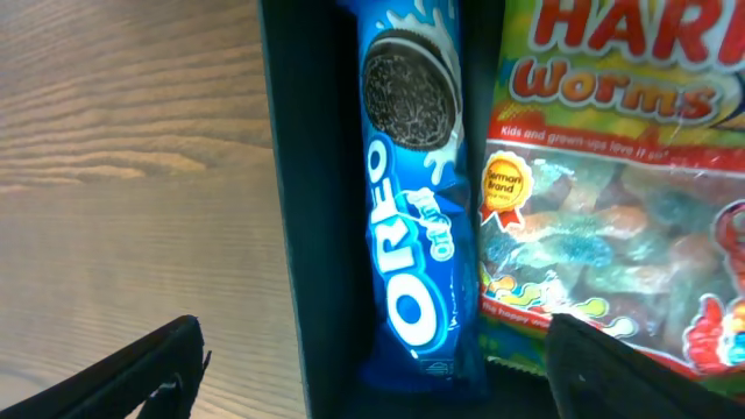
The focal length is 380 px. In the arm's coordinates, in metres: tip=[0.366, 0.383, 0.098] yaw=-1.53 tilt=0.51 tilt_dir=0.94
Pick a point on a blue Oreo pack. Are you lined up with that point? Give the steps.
Blue Oreo pack: pixel (414, 210)
Where the gripper would land: (432, 277)
Gap right in the picture ~ -0.008 m
Gap up in the picture ~ 0.027 m
Picture right, in the arm's axes = (cos(yaw), sin(yaw)) = (cos(-1.53), sin(-1.53)) = (0.041, -0.999)
Picture up, in the arm's axes = (-sin(yaw), cos(yaw)) = (0.999, 0.041)
Move = gap right * picture right + gap up * picture up = -0.008 * (0.041, -0.999) + 0.027 * (0.999, 0.041) = (0.027, 0.009) m
Target = tip + move = (0.366, 0.383) + (0.027, 0.009) = (0.393, 0.392) m
Length of the move = sqrt(0.027**2 + 0.009**2) = 0.028 m
Lined up (within 0.02 m)? 0.028 >= 0.02, so no
